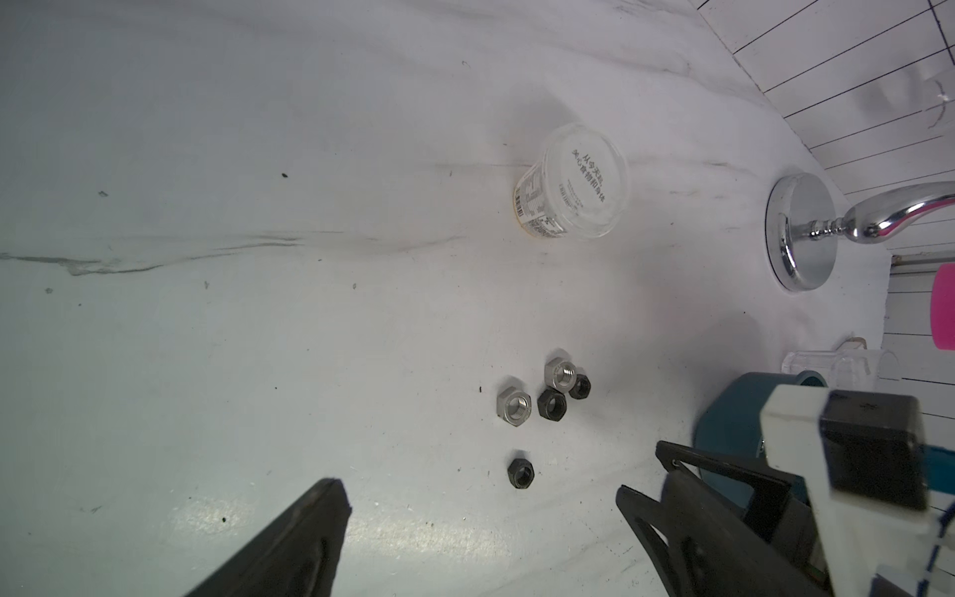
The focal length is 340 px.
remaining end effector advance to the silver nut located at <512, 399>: 0.14 meters
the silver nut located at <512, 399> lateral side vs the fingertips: Right
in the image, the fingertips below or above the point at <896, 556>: Above
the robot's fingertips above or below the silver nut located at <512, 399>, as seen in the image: Below
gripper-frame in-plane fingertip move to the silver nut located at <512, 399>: Right 0.01 meters / down 0.09 meters
